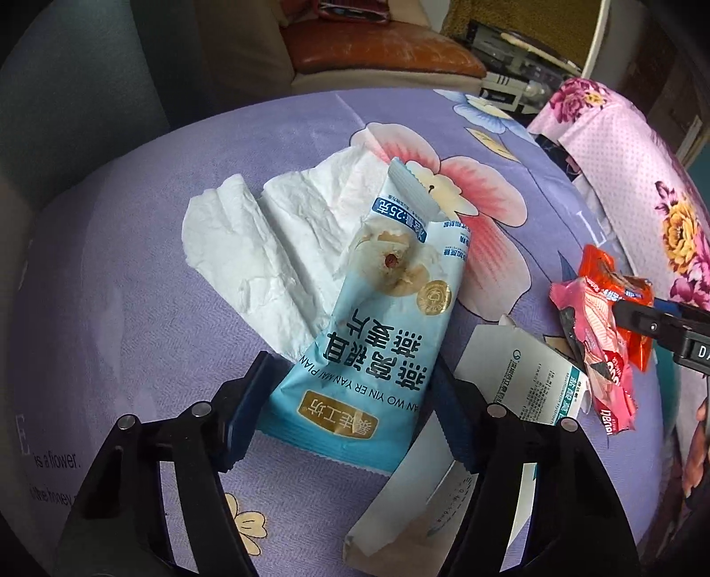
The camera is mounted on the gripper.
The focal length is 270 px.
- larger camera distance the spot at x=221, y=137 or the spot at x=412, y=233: The spot at x=221, y=137
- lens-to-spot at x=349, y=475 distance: 4in
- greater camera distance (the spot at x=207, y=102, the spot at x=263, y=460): The spot at x=207, y=102
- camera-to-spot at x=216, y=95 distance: 20in
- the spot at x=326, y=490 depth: 4in
